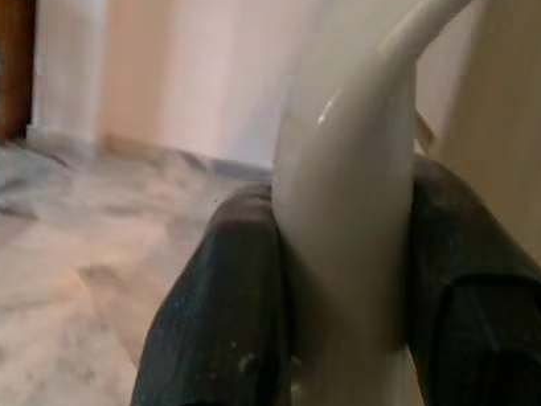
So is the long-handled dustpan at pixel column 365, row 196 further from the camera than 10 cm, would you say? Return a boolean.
False
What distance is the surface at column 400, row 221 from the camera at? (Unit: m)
The surface at column 400, row 221 sits about 0.07 m away.
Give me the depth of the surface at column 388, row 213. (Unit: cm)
It's 7 cm away.
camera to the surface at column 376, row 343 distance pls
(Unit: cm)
It's about 8 cm away.
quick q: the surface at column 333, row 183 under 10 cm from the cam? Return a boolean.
True
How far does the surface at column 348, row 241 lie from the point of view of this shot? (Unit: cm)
Around 7 cm.
